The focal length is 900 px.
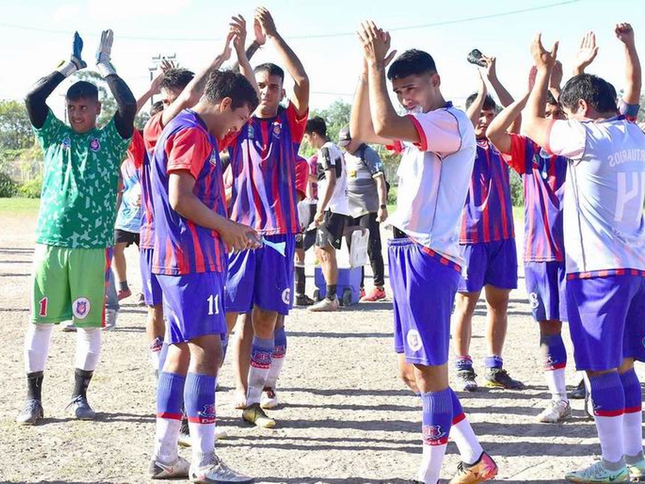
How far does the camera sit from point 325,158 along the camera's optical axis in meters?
11.3

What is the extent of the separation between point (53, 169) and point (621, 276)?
3866 millimetres

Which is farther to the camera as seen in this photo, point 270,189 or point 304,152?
point 304,152

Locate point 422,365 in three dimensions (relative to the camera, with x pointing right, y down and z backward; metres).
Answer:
(0.51, 0.63, -4.59)

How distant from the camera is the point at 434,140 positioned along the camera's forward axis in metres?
4.39

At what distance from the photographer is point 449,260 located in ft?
15.1

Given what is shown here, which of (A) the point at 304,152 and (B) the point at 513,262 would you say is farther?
(A) the point at 304,152

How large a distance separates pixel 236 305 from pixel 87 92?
5.93 feet

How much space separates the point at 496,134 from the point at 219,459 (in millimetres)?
2514

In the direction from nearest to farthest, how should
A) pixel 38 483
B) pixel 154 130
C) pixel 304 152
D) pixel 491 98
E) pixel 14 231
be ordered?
pixel 38 483 → pixel 154 130 → pixel 491 98 → pixel 14 231 → pixel 304 152

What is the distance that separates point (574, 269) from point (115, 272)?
814 cm

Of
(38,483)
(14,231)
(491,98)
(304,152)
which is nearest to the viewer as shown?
(38,483)

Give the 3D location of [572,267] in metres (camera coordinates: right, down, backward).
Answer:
(1.38, 0.14, -4.96)

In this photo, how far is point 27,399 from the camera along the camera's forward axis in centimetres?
622

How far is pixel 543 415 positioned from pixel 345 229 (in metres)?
6.14

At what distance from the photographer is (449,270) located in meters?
4.60

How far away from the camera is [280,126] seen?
6.35 metres

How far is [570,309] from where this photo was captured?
4.98 m

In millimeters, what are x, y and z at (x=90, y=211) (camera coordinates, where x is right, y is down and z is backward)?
(-1594, -208, -6217)

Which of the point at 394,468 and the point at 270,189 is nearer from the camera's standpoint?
the point at 394,468

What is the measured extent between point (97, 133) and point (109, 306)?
4016 mm

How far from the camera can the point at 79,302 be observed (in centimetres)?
616

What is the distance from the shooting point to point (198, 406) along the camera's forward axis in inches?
192
